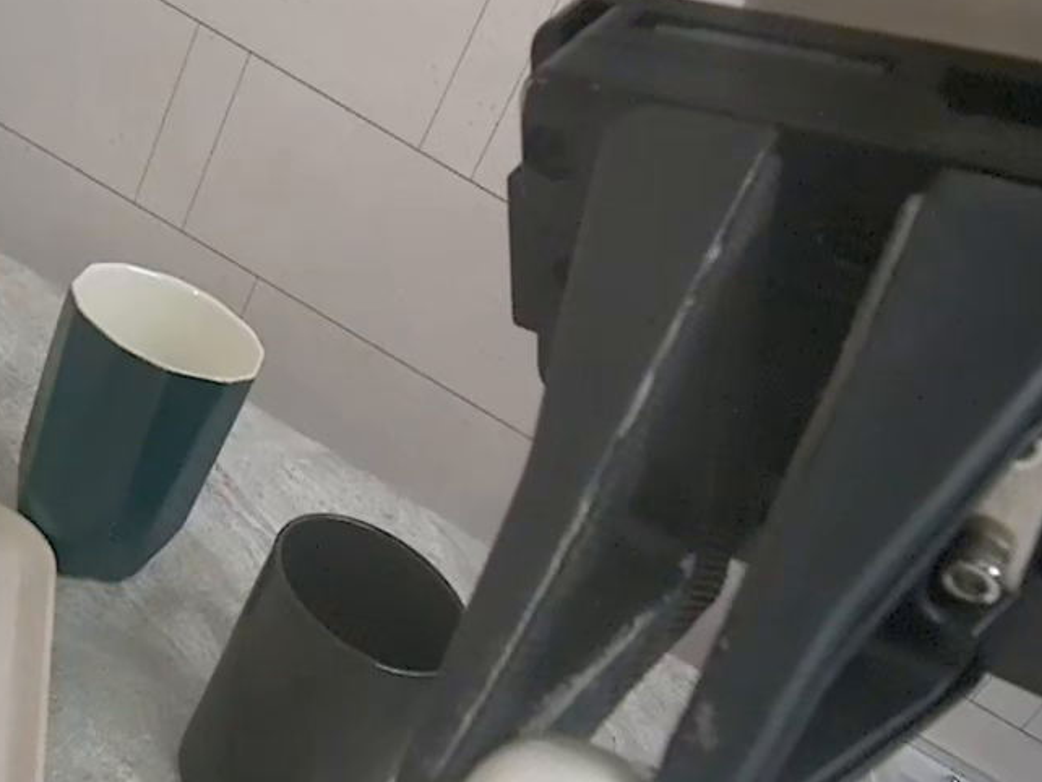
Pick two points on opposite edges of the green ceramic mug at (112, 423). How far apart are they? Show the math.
Physical size ≈ 7.6 cm
Edge pixels: (34, 397), (215, 458)
Size in the image = sqrt((215 - 34)^2 + (458 - 397)^2) = 191 px
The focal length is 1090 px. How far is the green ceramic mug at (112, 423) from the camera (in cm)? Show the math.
Depth = focal length * physical size / size in the image = 1090 * 7.6 / 191 = 43.4 cm
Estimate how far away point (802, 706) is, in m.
0.096
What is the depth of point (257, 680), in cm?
38.2
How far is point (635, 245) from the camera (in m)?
0.124
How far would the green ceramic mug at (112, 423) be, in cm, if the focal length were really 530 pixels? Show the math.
Depth = focal length * physical size / size in the image = 530 * 7.6 / 191 = 21.1 cm
